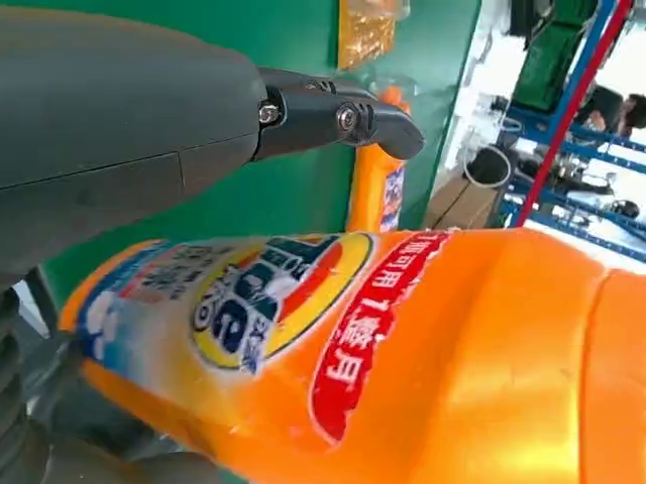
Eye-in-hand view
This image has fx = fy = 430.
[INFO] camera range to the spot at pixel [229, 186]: 404 mm
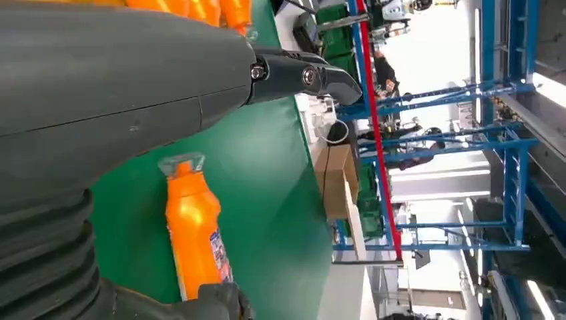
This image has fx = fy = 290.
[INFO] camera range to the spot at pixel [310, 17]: 1001 mm
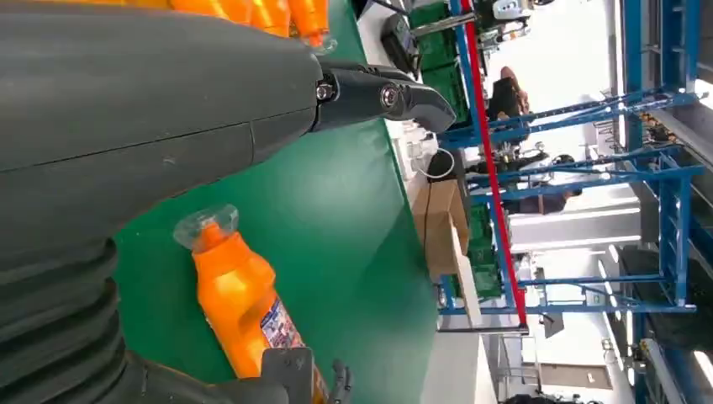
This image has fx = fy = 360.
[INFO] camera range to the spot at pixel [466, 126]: 2523 mm
